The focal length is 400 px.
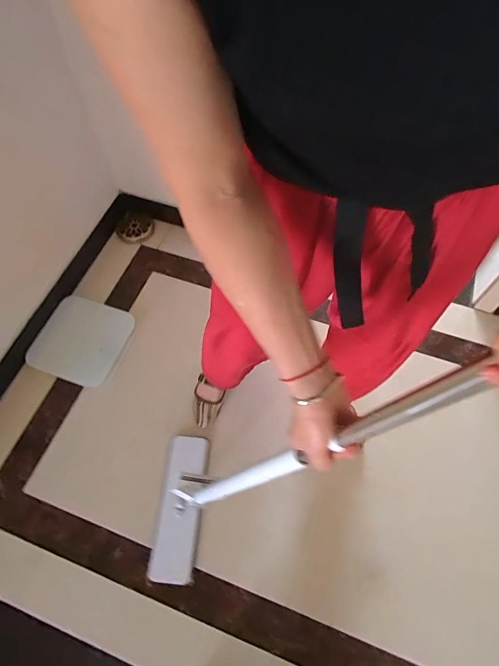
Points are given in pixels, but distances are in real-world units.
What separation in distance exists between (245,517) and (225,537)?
0.069 metres

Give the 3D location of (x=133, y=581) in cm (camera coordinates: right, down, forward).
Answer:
(-28.3, 60.2, 95.9)

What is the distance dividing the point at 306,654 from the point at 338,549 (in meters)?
0.233

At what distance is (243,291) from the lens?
36.1cm

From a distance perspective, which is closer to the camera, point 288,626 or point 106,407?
point 288,626

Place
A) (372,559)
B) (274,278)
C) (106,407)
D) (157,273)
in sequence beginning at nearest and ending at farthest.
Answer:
1. (274,278)
2. (372,559)
3. (106,407)
4. (157,273)

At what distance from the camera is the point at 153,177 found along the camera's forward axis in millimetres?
1110

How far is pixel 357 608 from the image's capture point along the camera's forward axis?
93.3cm

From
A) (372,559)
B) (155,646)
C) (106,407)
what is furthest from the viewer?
(106,407)

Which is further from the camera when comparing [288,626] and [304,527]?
[304,527]

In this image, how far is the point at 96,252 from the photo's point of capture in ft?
4.623

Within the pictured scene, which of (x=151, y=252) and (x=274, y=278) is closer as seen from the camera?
(x=274, y=278)

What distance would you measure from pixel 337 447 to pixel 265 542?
75.0 centimetres

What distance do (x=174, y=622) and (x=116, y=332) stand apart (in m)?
0.803

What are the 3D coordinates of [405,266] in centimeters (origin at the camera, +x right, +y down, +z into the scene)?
(19.9, -8.5, 50.4)

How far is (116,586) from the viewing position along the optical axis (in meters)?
0.941

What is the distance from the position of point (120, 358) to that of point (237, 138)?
1.039 meters

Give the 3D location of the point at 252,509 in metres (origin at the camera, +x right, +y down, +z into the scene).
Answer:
(0.008, 0.472, 1.059)

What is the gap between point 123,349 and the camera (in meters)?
1.254

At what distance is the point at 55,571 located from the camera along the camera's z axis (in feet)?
3.086

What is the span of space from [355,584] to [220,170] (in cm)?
102.4

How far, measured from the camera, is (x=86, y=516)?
1.026 metres

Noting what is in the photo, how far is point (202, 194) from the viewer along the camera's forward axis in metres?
0.324
